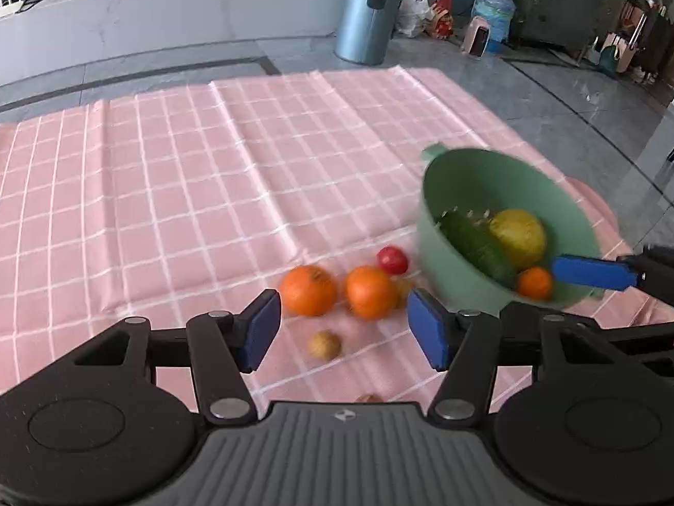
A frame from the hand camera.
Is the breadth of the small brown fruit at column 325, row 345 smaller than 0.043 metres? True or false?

true

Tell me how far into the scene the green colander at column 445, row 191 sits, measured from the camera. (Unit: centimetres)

39.1 centimetres

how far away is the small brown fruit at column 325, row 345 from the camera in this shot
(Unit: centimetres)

26.7 centimetres

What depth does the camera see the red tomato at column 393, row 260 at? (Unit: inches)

13.3 inches

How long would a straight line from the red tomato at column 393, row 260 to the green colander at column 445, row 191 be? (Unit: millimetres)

104 millimetres

